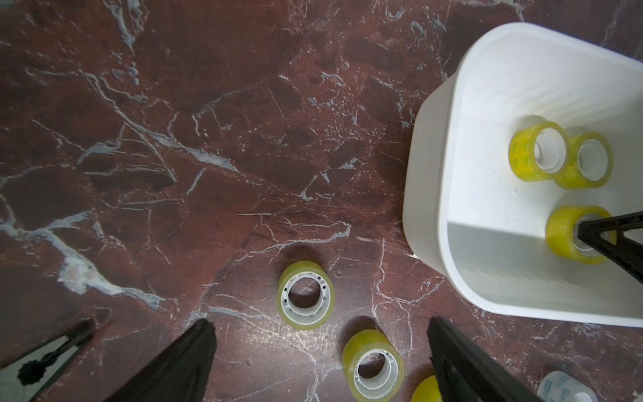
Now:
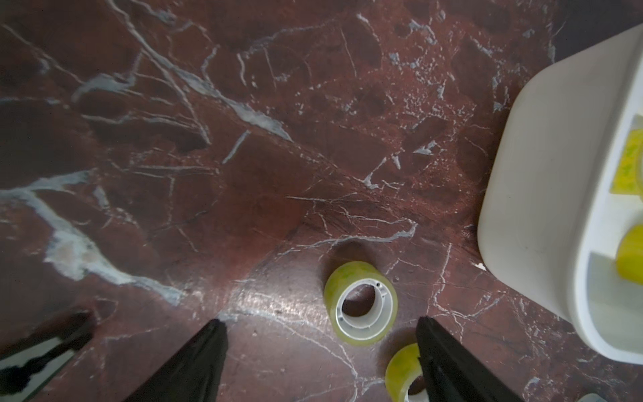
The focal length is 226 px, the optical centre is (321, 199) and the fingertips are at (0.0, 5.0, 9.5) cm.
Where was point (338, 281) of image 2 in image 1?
[284, 277]
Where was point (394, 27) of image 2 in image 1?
[309, 80]
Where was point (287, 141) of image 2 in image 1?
[235, 172]
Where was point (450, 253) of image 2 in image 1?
[385, 247]
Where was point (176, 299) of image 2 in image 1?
[156, 304]
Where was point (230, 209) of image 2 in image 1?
[194, 228]
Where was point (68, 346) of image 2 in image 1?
[73, 344]
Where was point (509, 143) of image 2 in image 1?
[412, 152]
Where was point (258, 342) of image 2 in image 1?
[225, 336]
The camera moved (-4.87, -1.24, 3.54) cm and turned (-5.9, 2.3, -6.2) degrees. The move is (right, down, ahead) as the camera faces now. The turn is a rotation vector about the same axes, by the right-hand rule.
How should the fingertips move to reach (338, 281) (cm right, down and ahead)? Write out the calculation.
Same point in image 1: (284, 277)
Lens distortion: small
Corrected for the turn = (284, 277) rotated by (5.9, -2.3, 6.2) degrees = (269, 248)
Parallax in x = 269 − 338 = -69 px
Pixels from centre = 269 − 321 = -52 px
Depth = (focal length × move right − pixels from centre × move ahead) ÷ parallax = (226 × (-4.87) − (-52) × 3.54) ÷ (-69) = (-1100.62 − (-184.08)) ÷ (-69) = -916.54 ÷ (-69) = 13.3 cm
Right of the camera ≈ 1.0 cm
Down from the camera ≈ 4.5 cm
From the fingertips = (right, down, depth) − fingertips = (1.0, 4.5, 13.3) − (0.0, 5.0, 9.5) = (1.0, -0.5, 3.8) cm
Between the fingers? no
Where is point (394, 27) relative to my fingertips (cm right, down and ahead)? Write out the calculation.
Same point in image 1: (309, 80)
Lens distortion: small
Corrected for the turn = (309, 80) rotated by (5.9, -2.3, 6.2) degrees = (314, 47)
Parallax in x = 314 − 394 = -80 px
Pixels from centre = 314 − 321 = -7 px
Depth = (focal length × move right − pixels from centre × move ahead) ÷ parallax = (226 × (-4.87) − (-7) × 3.54) ÷ (-80) = (-1100.62 − (-24.78)) ÷ (-80) = -1075.84 ÷ (-80) = 13.4 cm
Right of the camera ≈ 4.4 cm
Down from the camera ≈ -9.5 cm
From the fingertips = (right, down, depth) − fingertips = (4.4, -9.5, 13.4) − (0.0, 5.0, 9.5) = (4.4, -14.5, 3.9) cm
Between the fingers? no
